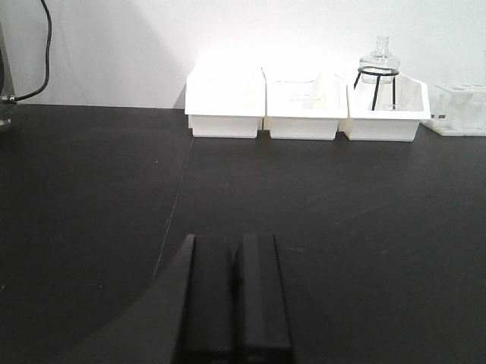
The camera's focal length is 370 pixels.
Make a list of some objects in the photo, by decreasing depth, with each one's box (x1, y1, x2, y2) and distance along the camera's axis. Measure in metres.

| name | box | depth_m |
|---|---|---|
| white plastic bin | [264, 66, 348, 140] | 0.874 |
| white plastic bin | [423, 84, 486, 136] | 0.789 |
| white plastic bin | [185, 63, 265, 138] | 0.752 |
| black metal stand | [354, 66, 399, 111] | 0.721 |
| white plastic bin | [339, 74, 431, 142] | 0.717 |

